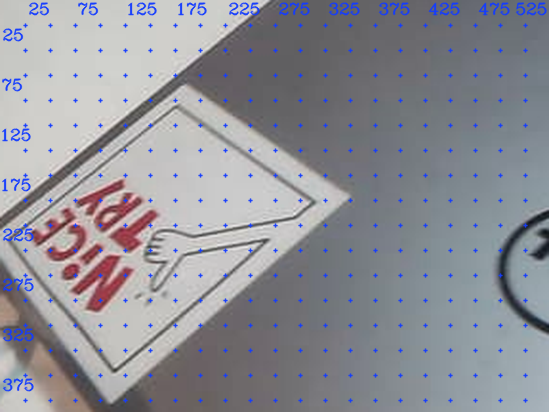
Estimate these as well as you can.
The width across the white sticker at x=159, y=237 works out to 92 mm.
